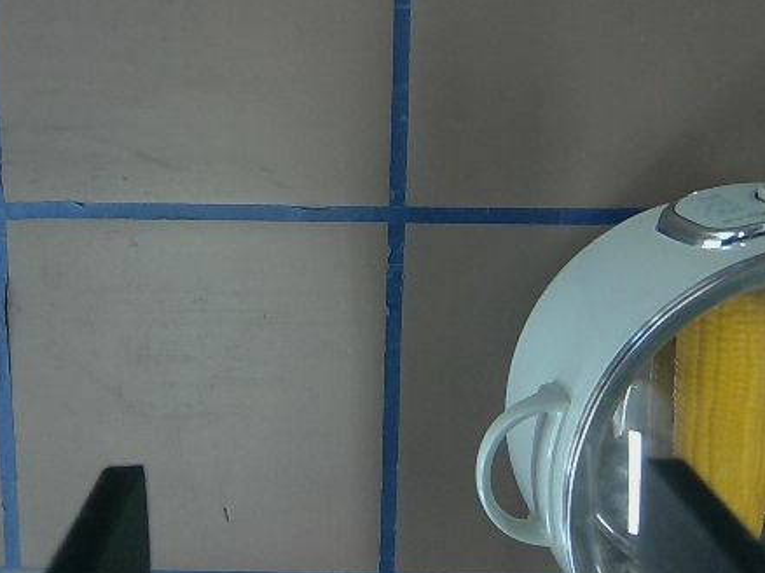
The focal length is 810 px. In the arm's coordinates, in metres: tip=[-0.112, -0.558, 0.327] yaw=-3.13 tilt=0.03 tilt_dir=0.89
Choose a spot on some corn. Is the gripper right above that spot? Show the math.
Corn: at (729, 379)
Where the gripper would land: (357, 216)
Error right in the image ≈ 0.180 m
Error up in the image ≈ -0.067 m
Image right, in the arm's axes = (cos(yaw), sin(yaw)) = (cos(-3.13), sin(-3.13)) = (-1.000, -0.012)
Image up, in the arm's axes = (-sin(yaw), cos(yaw)) = (0.012, -1.000)
Move = error right × image right + error up × image up = 0.180 × (-1.000, -0.012) + (-0.067) × (0.012, -1.000) = (-0.181, 0.065) m
Target = tip + move = (-0.112, -0.558) + (-0.181, 0.065) = (-0.293, -0.493) m
Length of the move = √((-0.181)² + 0.065²) = 0.192 m
Lined up (within 0.02 m)? 0.192 ≥ 0.02, so no
